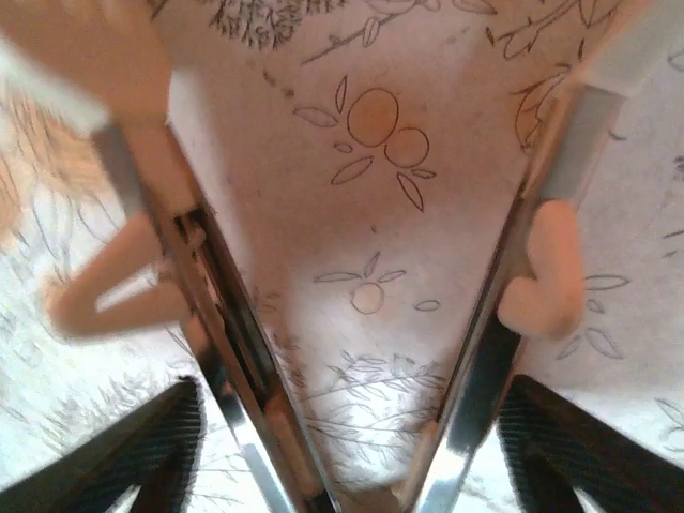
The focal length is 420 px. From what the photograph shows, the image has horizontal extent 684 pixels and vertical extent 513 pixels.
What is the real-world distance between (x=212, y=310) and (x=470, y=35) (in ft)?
0.26

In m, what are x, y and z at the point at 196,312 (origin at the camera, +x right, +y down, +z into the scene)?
(-0.029, 0.011, 0.084)

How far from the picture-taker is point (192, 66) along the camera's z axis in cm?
9.8

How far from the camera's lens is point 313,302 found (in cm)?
10.5

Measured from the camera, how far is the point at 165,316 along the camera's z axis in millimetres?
81

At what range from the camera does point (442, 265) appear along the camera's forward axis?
0.10 metres

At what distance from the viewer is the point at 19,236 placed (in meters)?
0.12

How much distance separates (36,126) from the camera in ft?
0.36

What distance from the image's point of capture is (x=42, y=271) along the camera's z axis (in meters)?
0.12

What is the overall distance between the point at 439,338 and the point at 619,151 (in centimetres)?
5.6

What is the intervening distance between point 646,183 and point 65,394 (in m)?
0.17

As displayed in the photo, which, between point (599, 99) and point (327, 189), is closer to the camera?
point (599, 99)

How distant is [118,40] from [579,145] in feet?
0.30

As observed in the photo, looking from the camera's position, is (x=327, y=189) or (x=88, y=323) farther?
(x=327, y=189)

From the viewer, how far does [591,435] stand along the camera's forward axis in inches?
2.54

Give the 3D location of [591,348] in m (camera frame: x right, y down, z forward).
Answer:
(0.057, 0.021, 0.095)

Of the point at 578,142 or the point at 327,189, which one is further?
the point at 327,189

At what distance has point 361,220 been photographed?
0.10m

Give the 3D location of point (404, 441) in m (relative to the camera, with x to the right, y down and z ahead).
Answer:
(0.016, 0.049, 0.109)

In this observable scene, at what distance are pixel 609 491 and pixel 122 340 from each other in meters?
0.12
